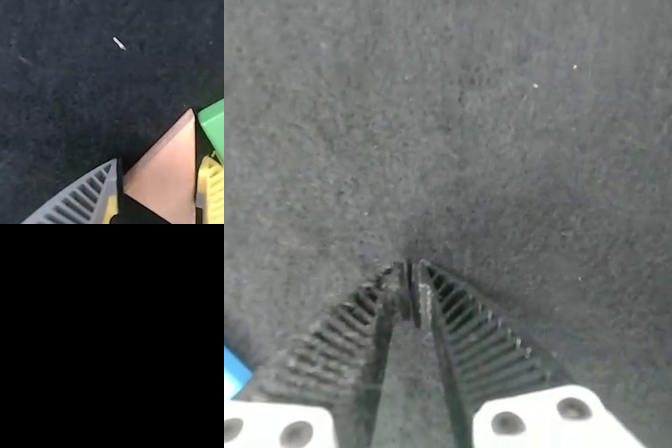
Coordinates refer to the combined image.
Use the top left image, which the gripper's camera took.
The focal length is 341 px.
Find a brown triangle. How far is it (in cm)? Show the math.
Position in the image: (164, 189)
Edges: (126, 173), (195, 173)
Span in the image = 195 - 126 = 69 px
Real span: about 2.3 cm
Depth = focal length * real span / span in the image = 341 * 2.3 / 69 = 11.4 cm
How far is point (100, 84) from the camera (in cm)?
10.6
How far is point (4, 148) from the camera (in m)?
0.116
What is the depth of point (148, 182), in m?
0.115
